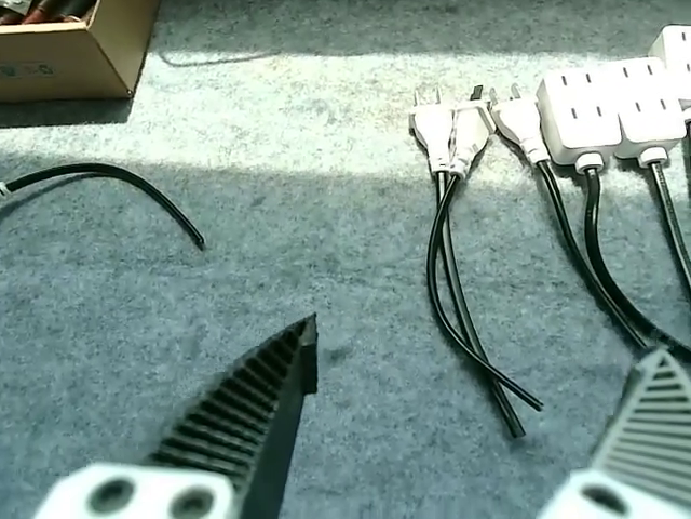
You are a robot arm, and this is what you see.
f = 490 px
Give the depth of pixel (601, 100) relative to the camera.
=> 0.236 m
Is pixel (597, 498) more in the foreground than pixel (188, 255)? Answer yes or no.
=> yes
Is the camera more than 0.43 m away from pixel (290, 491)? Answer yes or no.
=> no
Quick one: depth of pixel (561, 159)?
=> 0.237 m
